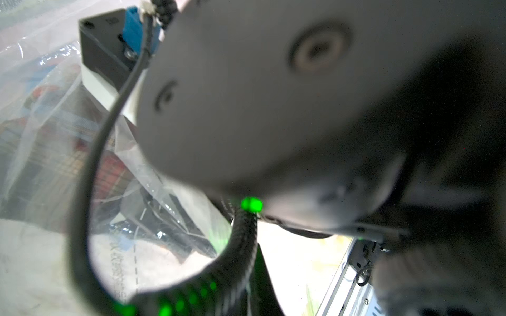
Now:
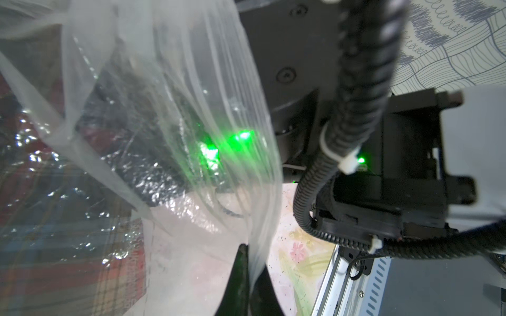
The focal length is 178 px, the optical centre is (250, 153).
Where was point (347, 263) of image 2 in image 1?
[355, 272]
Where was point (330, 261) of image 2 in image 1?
[339, 266]
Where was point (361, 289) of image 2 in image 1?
[367, 297]
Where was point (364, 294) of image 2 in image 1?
[369, 302]
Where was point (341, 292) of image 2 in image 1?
[347, 296]
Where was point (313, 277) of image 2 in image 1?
[323, 277]
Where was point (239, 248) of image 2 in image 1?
moved
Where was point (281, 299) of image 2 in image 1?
[294, 288]
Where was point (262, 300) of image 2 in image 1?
on the gripper
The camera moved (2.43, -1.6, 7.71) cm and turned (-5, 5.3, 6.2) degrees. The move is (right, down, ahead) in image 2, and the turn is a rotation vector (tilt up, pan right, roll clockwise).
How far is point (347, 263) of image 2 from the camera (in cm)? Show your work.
Same point in image 1: (355, 272)
Lens distortion: small, but non-square pixels can throw off triangulation
Estimated depth ≈ 31.8 cm
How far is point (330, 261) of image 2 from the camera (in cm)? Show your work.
Same point in image 1: (339, 266)
Lens distortion: small, but non-square pixels can throw off triangulation
Estimated depth ≈ 30.8 cm
